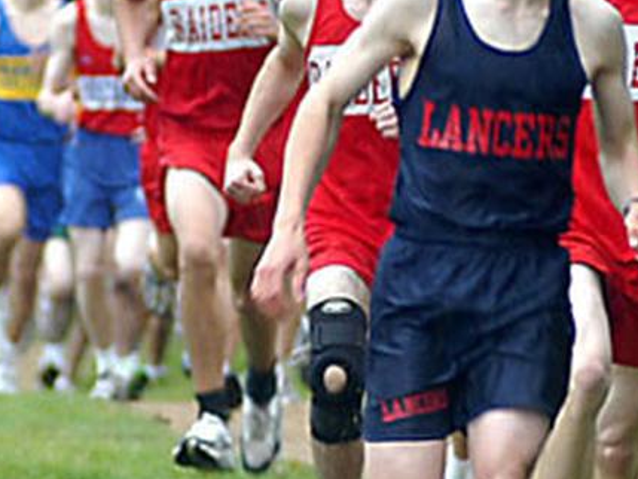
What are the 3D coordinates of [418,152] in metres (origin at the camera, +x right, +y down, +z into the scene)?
(0.24, -0.21, 14.02)

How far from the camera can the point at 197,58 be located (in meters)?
22.8

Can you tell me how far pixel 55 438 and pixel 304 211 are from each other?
14.6 m

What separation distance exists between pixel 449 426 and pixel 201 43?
349 inches

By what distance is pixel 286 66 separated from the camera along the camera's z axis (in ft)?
59.5

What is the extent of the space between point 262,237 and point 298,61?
3994 millimetres

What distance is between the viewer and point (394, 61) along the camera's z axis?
49.8 feet

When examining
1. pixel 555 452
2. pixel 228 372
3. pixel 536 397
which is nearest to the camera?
pixel 536 397

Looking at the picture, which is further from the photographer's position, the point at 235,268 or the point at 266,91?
the point at 235,268

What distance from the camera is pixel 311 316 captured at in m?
16.1

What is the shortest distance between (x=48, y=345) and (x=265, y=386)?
14.7 metres

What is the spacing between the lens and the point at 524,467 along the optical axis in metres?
13.6

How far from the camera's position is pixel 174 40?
22.9m

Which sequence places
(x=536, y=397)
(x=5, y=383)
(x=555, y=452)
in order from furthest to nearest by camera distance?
(x=5, y=383)
(x=555, y=452)
(x=536, y=397)

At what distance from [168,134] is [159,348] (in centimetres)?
1548

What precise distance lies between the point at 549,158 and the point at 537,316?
1.27 feet

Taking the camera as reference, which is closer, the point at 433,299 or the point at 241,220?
the point at 433,299

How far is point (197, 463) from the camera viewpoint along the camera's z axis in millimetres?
23229

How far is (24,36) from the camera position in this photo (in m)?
35.7

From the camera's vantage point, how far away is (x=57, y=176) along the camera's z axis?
117 ft

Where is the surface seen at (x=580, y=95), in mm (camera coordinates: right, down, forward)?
(628, -344, 13961)

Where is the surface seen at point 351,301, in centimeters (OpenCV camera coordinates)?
(9, 17, 1638)

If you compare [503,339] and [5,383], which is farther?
[5,383]
